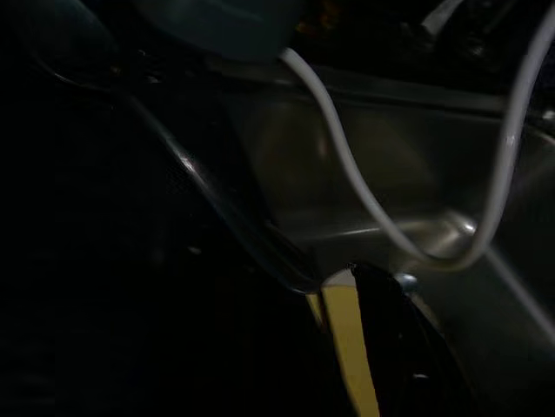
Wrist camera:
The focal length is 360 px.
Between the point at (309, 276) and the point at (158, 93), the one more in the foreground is the point at (309, 276).
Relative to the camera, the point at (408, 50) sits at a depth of 35.8 cm.
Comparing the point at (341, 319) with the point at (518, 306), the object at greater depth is the point at (518, 306).
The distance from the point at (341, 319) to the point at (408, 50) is 35.4 cm.
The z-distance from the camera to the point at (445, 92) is 36.6 cm.
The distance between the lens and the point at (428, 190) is 48.1 cm.
